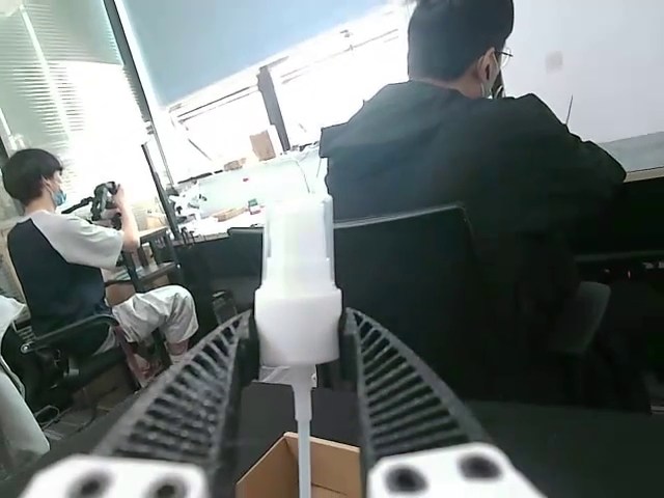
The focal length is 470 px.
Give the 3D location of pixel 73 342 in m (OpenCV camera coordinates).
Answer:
(-0.941, 0.371, 1.758)

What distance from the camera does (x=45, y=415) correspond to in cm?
172.9

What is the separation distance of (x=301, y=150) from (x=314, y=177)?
0.542ft

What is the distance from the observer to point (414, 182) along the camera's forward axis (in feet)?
2.640

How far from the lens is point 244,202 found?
9.237 feet

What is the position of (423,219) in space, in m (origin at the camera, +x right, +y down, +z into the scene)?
(0.124, -0.030, 0.590)

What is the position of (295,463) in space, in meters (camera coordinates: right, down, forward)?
(-0.027, 0.198, 0.424)

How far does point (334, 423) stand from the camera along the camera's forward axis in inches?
19.78

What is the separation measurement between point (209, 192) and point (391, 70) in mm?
1336

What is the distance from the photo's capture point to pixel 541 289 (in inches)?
31.19

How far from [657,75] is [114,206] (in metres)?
2.049

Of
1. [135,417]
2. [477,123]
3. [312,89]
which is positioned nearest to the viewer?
[135,417]

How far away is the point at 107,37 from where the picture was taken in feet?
10.219

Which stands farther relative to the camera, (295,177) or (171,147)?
(171,147)

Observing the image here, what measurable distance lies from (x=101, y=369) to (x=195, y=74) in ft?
6.080

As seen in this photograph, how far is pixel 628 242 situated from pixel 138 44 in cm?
294.7

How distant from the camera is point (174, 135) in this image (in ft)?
10.264

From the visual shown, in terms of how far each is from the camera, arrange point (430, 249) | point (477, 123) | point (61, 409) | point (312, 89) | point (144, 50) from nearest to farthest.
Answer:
point (430, 249) < point (477, 123) < point (61, 409) < point (312, 89) < point (144, 50)

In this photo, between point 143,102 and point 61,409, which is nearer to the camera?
point 61,409

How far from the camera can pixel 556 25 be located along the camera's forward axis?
1752mm

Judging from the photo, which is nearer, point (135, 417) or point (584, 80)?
point (135, 417)

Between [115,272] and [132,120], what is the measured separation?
1.494 metres

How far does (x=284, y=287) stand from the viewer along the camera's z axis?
12.4 centimetres
